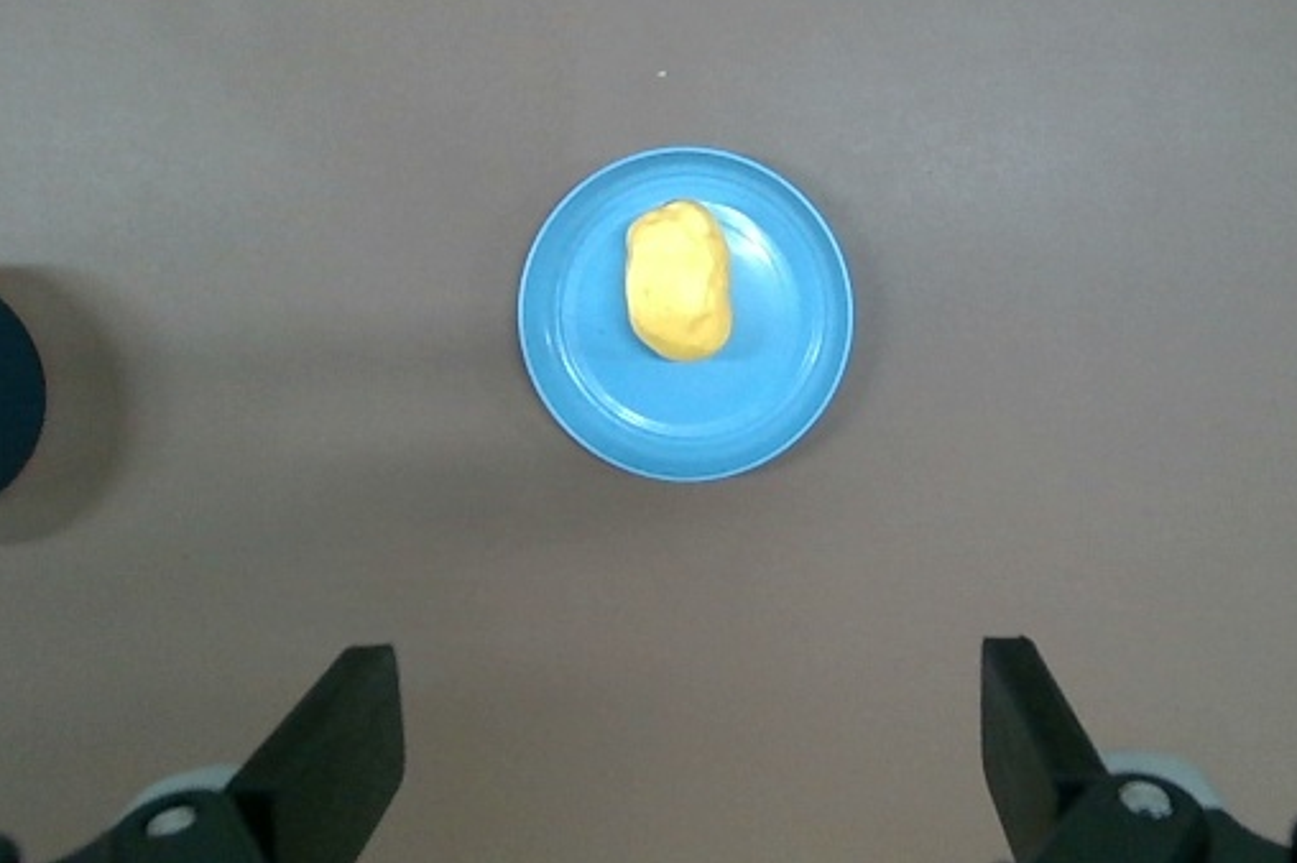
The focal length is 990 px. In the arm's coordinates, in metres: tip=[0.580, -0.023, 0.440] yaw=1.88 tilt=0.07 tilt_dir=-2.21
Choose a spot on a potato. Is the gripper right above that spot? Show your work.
Potato: at (677, 282)
Going straight down, the gripper lands at: (763, 355)
Gap right in the picture ≈ -0.046 m
Gap up in the picture ≈ 0.046 m
Picture right, in the arm's axes = (cos(yaw), sin(yaw)) = (cos(1.88), sin(1.88)) = (-0.304, 0.953)
Picture up, in the arm's axes = (-sin(yaw), cos(yaw)) = (-0.953, -0.304)
Move = gap right × picture right + gap up × picture up = -0.046 × (-0.304, 0.953) + 0.046 × (-0.953, -0.304) = (-0.030, -0.058) m
Target = tip + move = (0.580, -0.023) + (-0.030, -0.058) = (0.550, -0.081) m
Length of the move = √((-0.030)² + (-0.058)²) = 0.065 m
Lined up (within 0.02 m)? 0.065 ≥ 0.02, so no
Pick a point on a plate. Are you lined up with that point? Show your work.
Plate: at (790, 358)
Going straight down, the gripper lands at: (763, 355)
Gap right in the picture ≈ 0.016 m
Gap up in the picture ≈ -0.002 m
Picture right, in the arm's axes = (cos(yaw), sin(yaw)) = (cos(1.88), sin(1.88)) = (-0.304, 0.953)
Picture up, in the arm's axes = (-sin(yaw), cos(yaw)) = (-0.953, -0.304)
Move = gap right × picture right + gap up × picture up = 0.016 × (-0.304, 0.953) + (-0.002) × (-0.953, -0.304) = (-0.003, 0.016) m
Target = tip + move = (0.580, -0.023) + (-0.003, 0.016) = (0.577, -0.007) m
Length of the move = √((-0.003)² + 0.016²) = 0.016 m
Lined up (within 0.02 m)? 0.016 < 0.02, so yes
